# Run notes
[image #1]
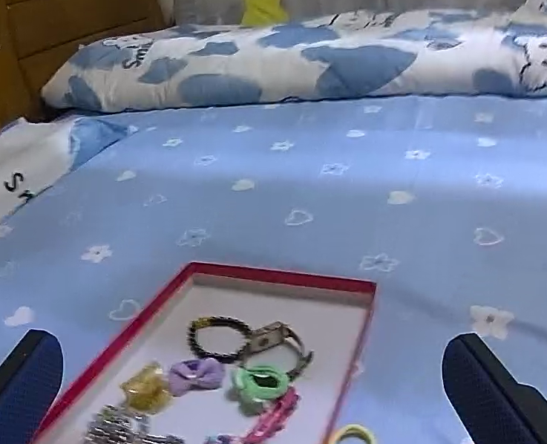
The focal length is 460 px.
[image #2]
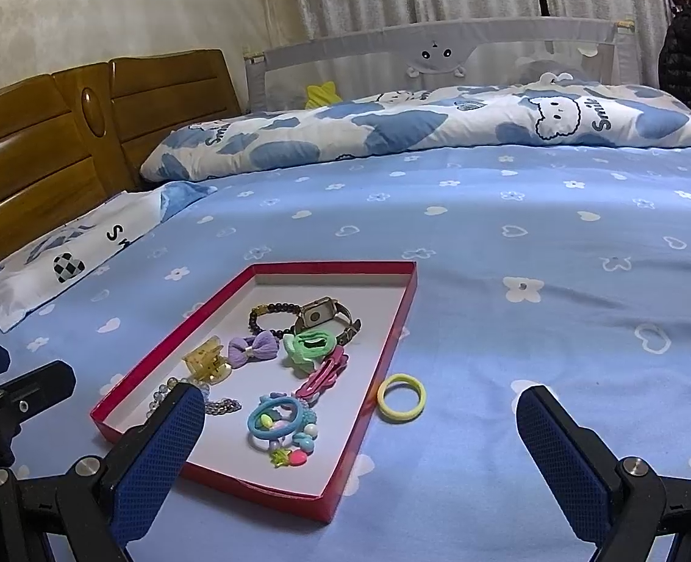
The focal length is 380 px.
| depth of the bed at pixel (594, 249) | 38.4cm. |
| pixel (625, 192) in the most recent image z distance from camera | 52.3cm. |
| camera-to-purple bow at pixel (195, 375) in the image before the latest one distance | 36.4cm. |
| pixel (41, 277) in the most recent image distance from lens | 57.3cm. |
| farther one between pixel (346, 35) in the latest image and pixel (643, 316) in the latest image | Pixel (346, 35) in the latest image. |
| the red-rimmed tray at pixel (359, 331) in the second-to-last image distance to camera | 40.8cm. |
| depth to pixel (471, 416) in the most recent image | 23.1cm. |
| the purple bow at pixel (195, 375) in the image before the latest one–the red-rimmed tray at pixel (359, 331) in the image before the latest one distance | 15.3cm. |
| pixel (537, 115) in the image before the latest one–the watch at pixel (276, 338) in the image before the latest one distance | 75.7cm. |
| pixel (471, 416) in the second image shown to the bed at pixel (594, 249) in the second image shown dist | 29.6cm. |
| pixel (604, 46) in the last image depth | 108.1cm. |
